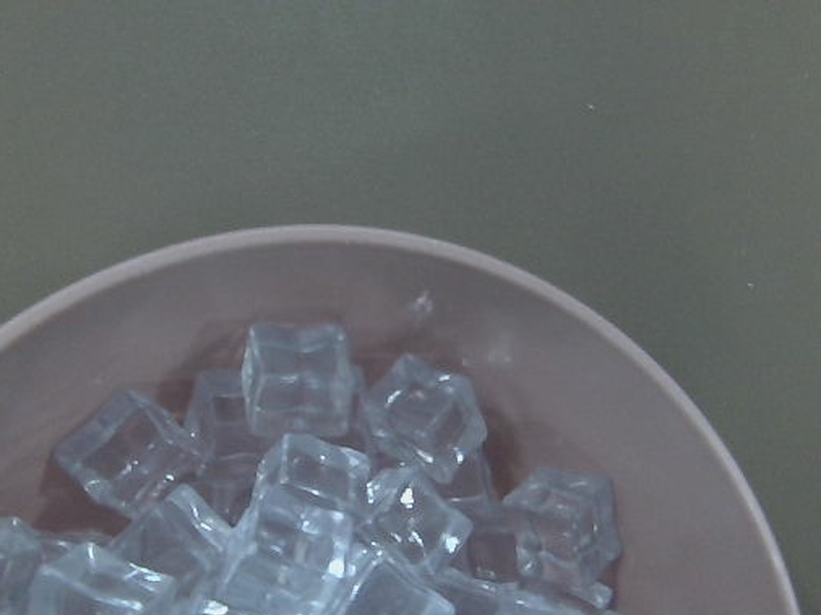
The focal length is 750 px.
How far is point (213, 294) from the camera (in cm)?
16.2
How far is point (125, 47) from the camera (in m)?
0.248
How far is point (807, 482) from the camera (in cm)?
28.9
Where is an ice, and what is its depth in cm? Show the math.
Location: (422, 412)
Opposite edges: (373, 386), (480, 445)
Size in the image = √((480 - 373)² + (445 - 386)²) = 122 px
Real size ≈ 3.1 cm
Depth = focal length · real size / size in the image = 750 · 3.1 / 122 = 19.1 cm
